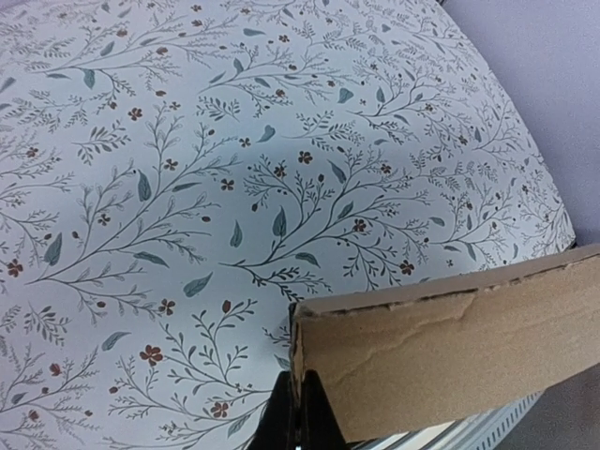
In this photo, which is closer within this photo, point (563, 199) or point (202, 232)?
point (202, 232)

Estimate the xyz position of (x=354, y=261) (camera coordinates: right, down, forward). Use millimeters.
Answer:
(60, 43, 329)

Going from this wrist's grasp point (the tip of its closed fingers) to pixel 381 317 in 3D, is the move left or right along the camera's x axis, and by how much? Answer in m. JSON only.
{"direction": "right", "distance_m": 0.032}

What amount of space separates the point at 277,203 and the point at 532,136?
23.62 inches

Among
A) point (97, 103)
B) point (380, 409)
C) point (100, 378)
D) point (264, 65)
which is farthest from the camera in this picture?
point (264, 65)

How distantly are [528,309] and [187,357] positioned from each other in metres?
0.257

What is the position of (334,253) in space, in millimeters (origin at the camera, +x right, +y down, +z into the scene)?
(38, 34, 325)

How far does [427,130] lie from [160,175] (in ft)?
1.191

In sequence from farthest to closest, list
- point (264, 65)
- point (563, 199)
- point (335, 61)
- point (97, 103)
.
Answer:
point (563, 199), point (335, 61), point (264, 65), point (97, 103)

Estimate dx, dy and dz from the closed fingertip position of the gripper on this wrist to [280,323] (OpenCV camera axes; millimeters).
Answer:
(-15, 43, 194)

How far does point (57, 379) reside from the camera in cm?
20.8

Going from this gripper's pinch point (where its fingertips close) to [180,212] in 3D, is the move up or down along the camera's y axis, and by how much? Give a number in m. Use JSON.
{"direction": "up", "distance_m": 0.060}

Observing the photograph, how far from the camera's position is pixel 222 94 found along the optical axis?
0.349m

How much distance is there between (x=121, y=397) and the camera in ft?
0.731

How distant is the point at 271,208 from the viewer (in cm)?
32.1

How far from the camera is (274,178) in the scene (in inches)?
13.08

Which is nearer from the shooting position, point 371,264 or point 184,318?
point 184,318

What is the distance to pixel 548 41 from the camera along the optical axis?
465mm

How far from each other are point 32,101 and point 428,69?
0.603m

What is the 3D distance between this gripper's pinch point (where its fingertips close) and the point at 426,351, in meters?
0.056

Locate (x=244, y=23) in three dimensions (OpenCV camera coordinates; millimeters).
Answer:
(-76, -284, 398)

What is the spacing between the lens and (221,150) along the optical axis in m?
0.325

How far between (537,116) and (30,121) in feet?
2.960

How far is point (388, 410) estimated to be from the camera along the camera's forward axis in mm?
108

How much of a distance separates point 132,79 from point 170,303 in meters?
0.262

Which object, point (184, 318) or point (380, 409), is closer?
point (380, 409)

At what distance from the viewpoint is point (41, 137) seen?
0.269 meters
